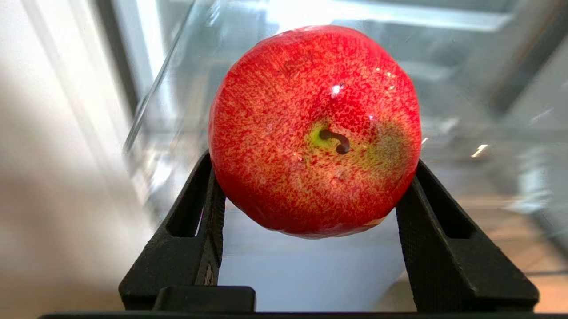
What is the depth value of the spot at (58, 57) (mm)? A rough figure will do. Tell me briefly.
Roughly 386 mm from the viewpoint.
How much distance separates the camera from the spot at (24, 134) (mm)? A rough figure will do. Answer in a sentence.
It's 460 mm away.
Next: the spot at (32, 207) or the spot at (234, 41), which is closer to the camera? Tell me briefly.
The spot at (234, 41).
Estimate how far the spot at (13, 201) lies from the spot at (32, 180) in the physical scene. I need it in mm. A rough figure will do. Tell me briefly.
About 73 mm apart.
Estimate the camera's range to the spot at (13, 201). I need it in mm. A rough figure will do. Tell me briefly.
About 548 mm.
